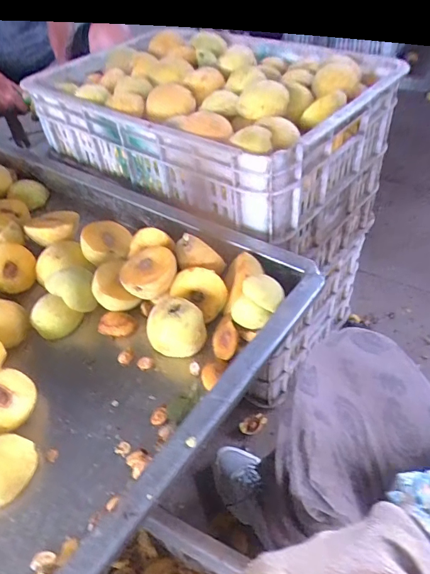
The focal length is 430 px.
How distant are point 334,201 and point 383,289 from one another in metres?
0.49

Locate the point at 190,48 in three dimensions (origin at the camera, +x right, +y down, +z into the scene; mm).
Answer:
(-41, -400, 726)

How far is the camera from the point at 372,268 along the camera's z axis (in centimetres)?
111.8

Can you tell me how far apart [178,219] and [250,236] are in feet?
0.33

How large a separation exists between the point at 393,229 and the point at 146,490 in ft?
3.77

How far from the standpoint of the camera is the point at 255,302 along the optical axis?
44.1cm

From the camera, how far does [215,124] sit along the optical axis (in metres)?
0.52

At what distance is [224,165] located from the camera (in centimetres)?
48.8

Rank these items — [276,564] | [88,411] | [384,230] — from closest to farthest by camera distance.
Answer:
[276,564]
[88,411]
[384,230]

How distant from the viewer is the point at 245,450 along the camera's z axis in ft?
2.54

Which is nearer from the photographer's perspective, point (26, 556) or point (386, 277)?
point (26, 556)

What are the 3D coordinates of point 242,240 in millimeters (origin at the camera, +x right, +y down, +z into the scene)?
(33, -56, 520)

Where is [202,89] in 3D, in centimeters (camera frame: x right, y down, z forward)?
(-1.9, -28.8, 63.0)

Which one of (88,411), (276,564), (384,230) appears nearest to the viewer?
(276,564)

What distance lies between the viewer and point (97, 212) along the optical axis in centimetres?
67.7

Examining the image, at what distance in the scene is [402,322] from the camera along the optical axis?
97.8cm

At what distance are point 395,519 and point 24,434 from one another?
0.33 m

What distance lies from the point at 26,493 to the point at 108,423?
0.09 meters

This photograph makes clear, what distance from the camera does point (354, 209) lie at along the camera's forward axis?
72.3 centimetres

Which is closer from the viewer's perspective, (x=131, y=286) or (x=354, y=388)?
(x=354, y=388)

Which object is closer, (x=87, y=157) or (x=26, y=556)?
(x=26, y=556)

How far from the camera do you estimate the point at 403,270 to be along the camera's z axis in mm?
1141

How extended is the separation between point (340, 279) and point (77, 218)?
1.682 ft
